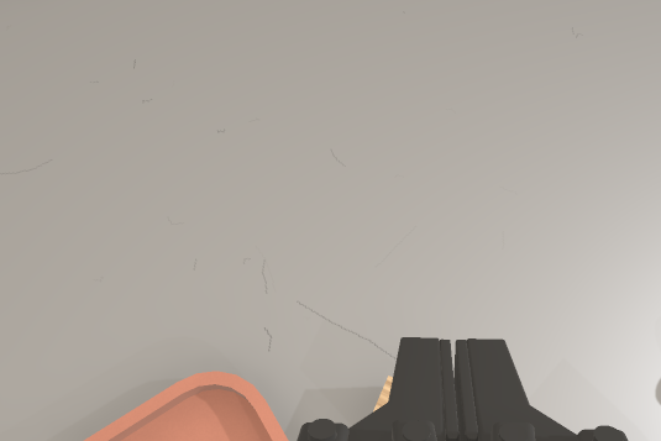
To get my fingers lined up with the spot at (171, 415), which way and how far do I move sideways (millimetres)? Count right as positive.
Answer:
-104
How far forward, along the gripper's axis, is the spot at (171, 415) from the tips of the jaws (millimetres)?
Answer:
103
